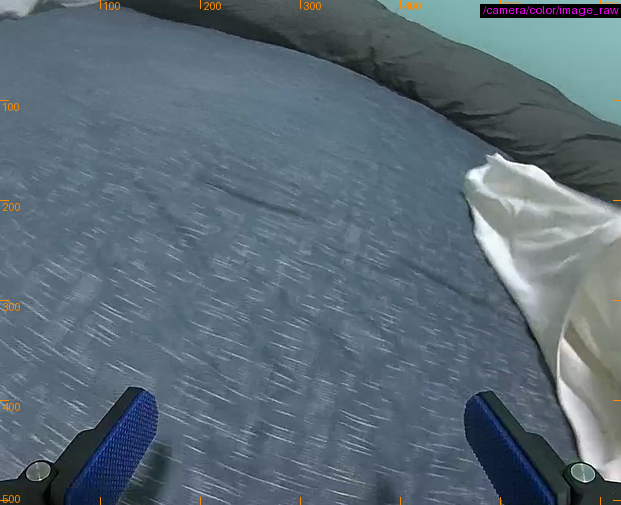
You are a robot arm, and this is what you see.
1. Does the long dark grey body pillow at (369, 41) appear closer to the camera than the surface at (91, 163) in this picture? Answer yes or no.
No
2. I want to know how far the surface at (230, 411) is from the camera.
6.9 inches
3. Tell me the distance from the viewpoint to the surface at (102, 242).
8.8 inches
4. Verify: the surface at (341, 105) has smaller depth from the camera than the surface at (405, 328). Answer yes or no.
No
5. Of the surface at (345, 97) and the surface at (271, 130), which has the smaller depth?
The surface at (271, 130)
